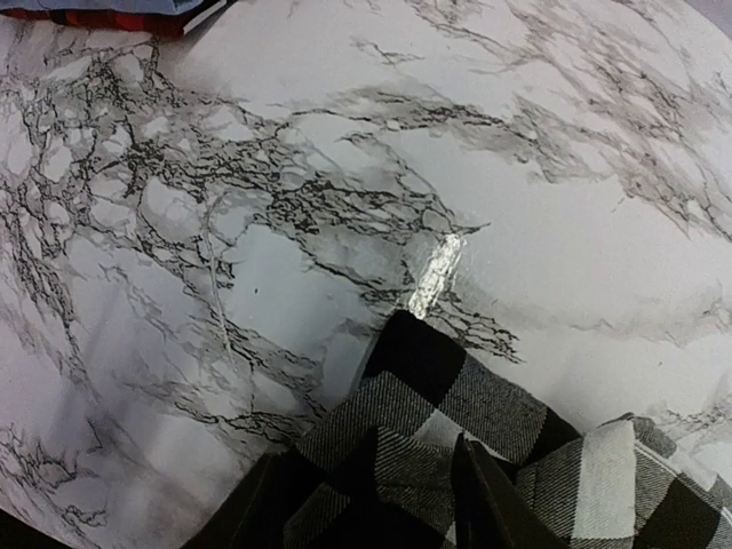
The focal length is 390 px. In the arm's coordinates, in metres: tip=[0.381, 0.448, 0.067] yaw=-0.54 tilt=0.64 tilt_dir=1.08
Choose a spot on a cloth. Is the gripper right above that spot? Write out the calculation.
Cloth: pixel (440, 454)
Where the gripper would land: (362, 456)
Error right in the image ≈ 0.024 m
Error up in the image ≈ -0.001 m
Image right, in the arm's axes = (cos(yaw), sin(yaw)) = (cos(-0.54), sin(-0.54)) = (0.858, -0.514)
Image up, in the arm's axes = (-sin(yaw), cos(yaw)) = (0.514, 0.858)
Move = error right × image right + error up × image up = 0.024 × (0.858, -0.514) + (-0.001) × (0.514, 0.858) = (0.020, -0.013) m
New position = tip + move = (0.381, 0.448) + (0.020, -0.013) = (0.401, 0.435) m
Distance to move = √(0.020² + (-0.013)²) = 0.024 m
Lined up (within 0.02 m)? 0.024 ≥ 0.02, so no
